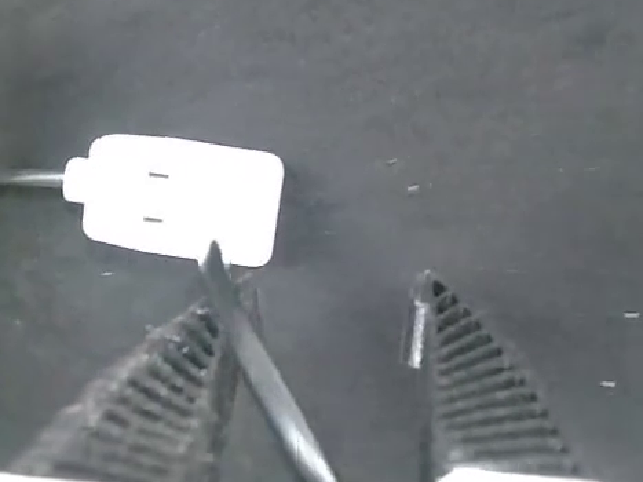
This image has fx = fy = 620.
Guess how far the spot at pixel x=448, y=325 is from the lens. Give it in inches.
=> Around 4.5 in.
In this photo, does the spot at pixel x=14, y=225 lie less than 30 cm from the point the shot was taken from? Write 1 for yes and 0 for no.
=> 1
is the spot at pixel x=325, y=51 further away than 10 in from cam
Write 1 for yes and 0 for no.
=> 0
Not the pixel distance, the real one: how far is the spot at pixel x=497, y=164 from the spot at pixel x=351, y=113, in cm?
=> Around 4.6 cm.
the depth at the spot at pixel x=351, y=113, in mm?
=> Around 176 mm.
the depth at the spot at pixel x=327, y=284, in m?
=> Around 0.187 m.
